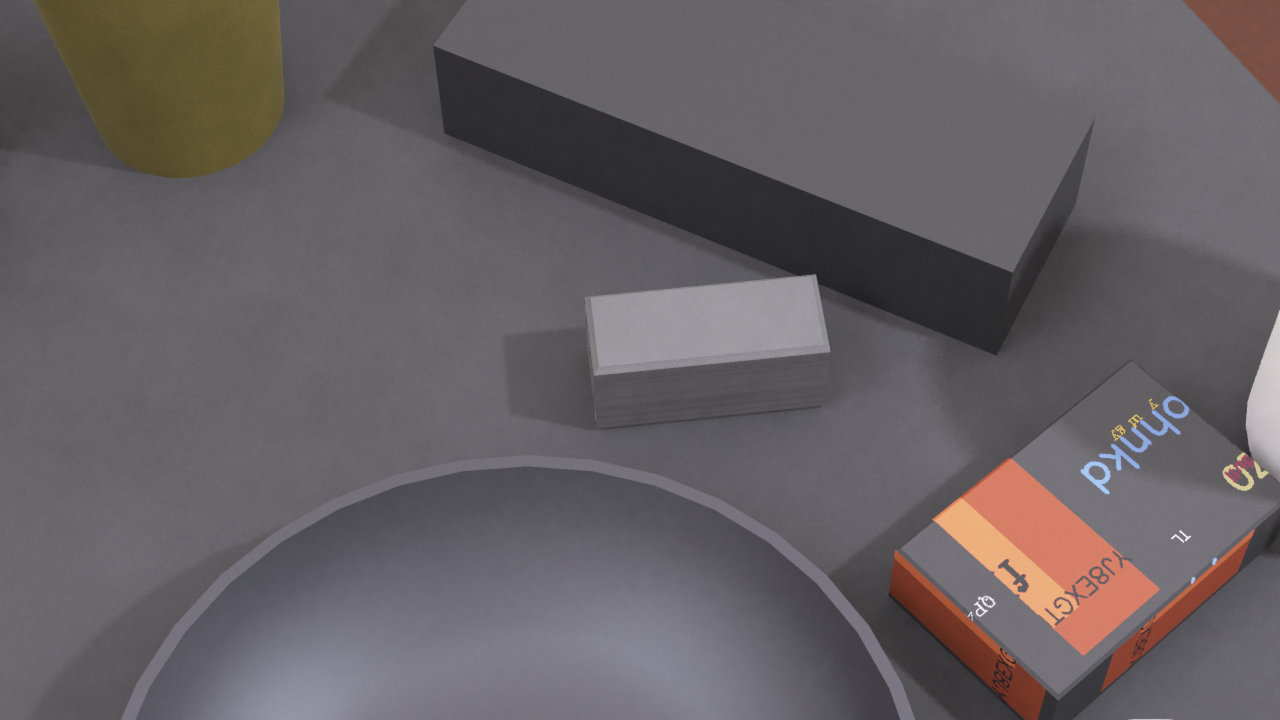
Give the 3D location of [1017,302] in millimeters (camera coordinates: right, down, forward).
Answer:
(94, -14, 590)

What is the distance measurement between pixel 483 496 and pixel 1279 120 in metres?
0.246

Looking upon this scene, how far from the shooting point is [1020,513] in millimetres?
540

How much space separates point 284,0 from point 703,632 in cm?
23.6

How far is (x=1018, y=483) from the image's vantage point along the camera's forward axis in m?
0.545

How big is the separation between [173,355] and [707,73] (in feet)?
0.499

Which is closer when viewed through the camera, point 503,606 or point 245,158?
point 503,606

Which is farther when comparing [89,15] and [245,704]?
[89,15]

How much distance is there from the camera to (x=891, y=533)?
565 millimetres

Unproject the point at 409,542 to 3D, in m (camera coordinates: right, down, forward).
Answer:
(-0.052, 0.041, 0.540)

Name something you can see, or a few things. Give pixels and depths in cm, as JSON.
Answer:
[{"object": "box", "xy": [1087, 546], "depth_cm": 53.5}]

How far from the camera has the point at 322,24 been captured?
0.658 metres

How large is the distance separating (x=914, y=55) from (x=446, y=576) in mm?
181

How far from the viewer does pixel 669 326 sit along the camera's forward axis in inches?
22.34

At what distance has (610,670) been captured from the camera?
0.540 metres

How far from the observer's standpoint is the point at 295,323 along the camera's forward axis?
0.602 metres

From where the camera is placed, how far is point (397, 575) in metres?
0.540
